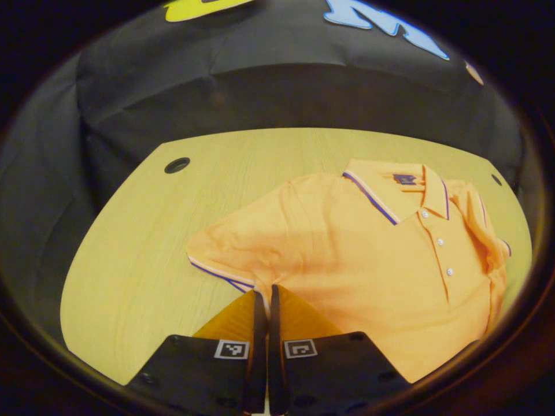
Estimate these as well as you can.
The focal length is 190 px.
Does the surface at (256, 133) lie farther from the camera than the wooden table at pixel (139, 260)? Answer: yes
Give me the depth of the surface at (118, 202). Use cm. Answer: 26.4 cm
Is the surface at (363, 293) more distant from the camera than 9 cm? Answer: yes
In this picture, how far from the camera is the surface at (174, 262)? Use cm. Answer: 17.6 cm
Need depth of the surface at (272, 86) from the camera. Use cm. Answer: 35.4 cm
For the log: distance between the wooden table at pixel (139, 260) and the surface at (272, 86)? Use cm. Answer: 47.4 cm
